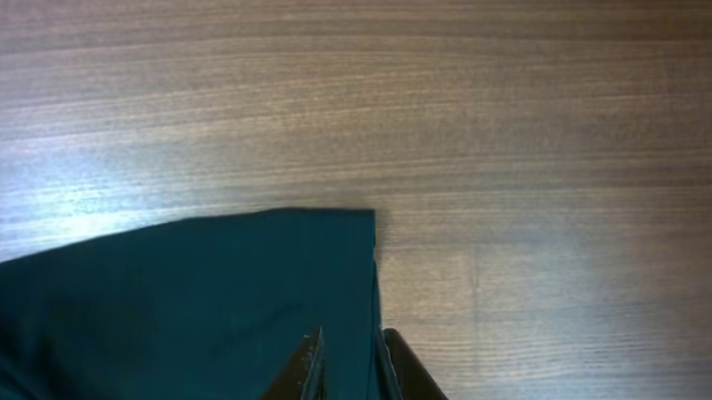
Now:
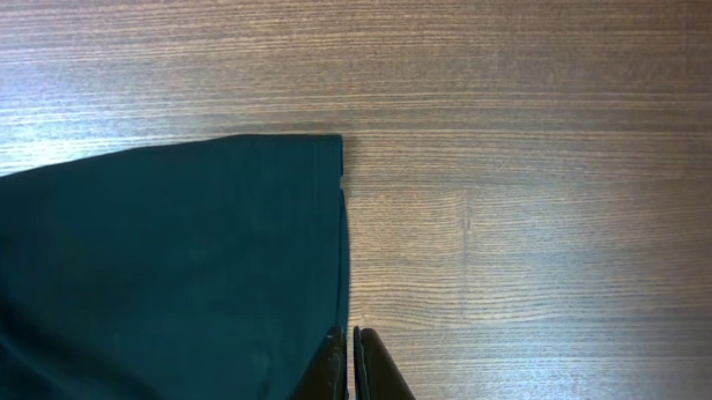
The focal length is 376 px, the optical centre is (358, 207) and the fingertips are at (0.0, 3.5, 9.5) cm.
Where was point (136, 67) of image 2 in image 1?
[166, 147]
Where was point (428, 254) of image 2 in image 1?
[439, 313]
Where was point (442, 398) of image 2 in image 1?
out of view
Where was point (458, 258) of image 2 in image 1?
[469, 316]
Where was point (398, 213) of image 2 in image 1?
[408, 273]
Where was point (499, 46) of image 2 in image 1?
[495, 115]
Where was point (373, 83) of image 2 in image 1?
[380, 153]
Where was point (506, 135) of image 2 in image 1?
[508, 196]
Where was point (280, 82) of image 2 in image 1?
[295, 155]
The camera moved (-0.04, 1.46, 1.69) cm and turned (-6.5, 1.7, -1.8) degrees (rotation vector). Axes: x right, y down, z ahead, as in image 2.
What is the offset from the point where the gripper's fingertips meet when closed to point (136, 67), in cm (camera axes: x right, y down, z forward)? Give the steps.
Match in image 1: (166, 147)
Lens distortion: small, but the parallax is too slight for a reliable depth
Depth by eye ≈ 26.2 cm
Right of the camera = (x − centre x) × depth / focal length = (136 − 358) × 26.2 / 376 = -15.5 cm
Down from the camera = (y − centre y) × depth / focal length = (67 − 207) × 26.2 / 376 = -9.8 cm
From the fingertips = (right, down, depth) − fingertips = (-15.5, -9.8, 26.2) − (0.0, 3.5, 9.5) = (-15.5, -13.3, 16.7) cm
Between the fingers? no
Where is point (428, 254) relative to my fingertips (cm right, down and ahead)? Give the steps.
Match in image 1: (439, 313)
Lens distortion: small
Without the rotation = (439, 313) rotated by (6.5, -1.7, 1.8) degrees = (423, 270)
Parallax in y = 270 − 254 = 16 px
Pixels from centre = 270 − 207 = 63 px
Depth = (focal length × move down − pixels from centre × move ahead) / parallax = (376 × 1.46 − 63 × 1.69) / 16 = (548.96 − 106.47) / 16 = 442.49 / 16 = 27.7 cm
Right of the camera = (x − centre x) × depth / focal length = (428 − 358) × 27.7 / 376 = 5.2 cm
Down from the camera = (y − centre y) × depth / focal length = (254 − 207) × 27.7 / 376 = 3.5 cm
From the fingertips = (right, down, depth) − fingertips = (5.2, 3.5, 27.7) − (0.0, 3.5, 9.5) = (5.2, 0.0, 18.2) cm
Between the fingers? no
